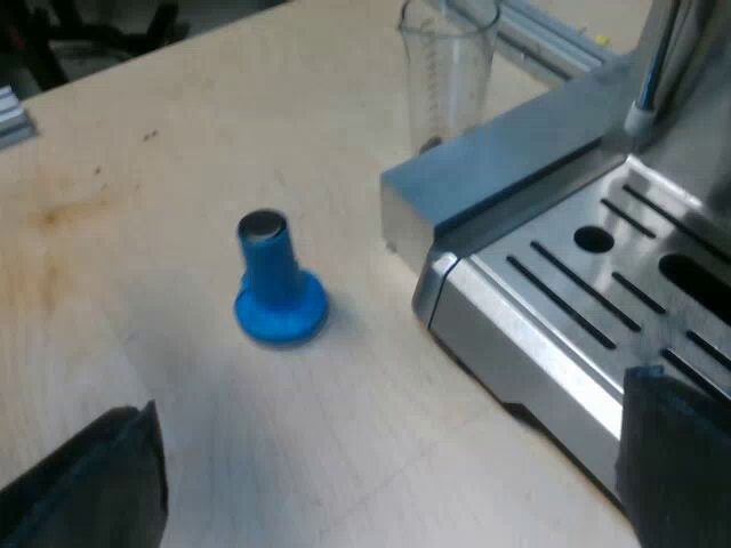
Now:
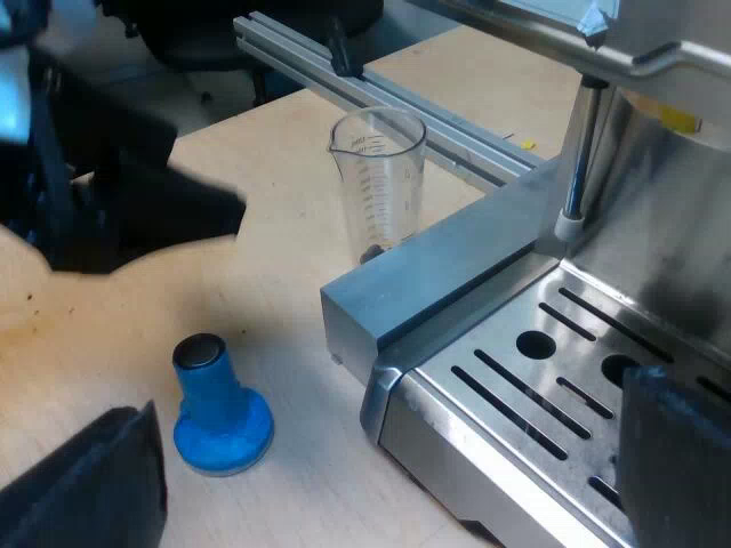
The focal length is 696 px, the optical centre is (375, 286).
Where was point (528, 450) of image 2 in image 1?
[578, 339]
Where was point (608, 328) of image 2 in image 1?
[669, 227]
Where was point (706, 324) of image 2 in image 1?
out of view
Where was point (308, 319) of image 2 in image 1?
[365, 208]
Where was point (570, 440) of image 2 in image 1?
[621, 332]
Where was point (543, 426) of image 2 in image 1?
[594, 318]
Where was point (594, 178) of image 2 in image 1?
[671, 70]
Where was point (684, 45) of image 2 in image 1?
out of view
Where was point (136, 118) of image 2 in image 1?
out of view
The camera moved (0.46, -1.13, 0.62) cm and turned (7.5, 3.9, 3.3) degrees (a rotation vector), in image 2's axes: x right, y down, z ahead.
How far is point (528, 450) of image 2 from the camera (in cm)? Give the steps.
Match in image 1: (578, 339)
Lens distortion: small
Corrected for the turn = (578, 339) rotated by (-7.5, -3.9, -3.3) degrees = (536, 420)
Disparity in y = 420 - 450 = -30 px
Pixels from centre = 420 - 286 = 134 px
Depth = (focal length · move down - pixels from centre · move ahead) / disparity = (696 · (-1.13) - 134 · 0.62) / (-30) = (-786.48 - 83.08) / (-30) = -869.56 / (-30) = 29.0 cm
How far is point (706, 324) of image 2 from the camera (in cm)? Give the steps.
Match in image 1: out of view, so can't triangulate
Estimated depth ≈ 32.8 cm
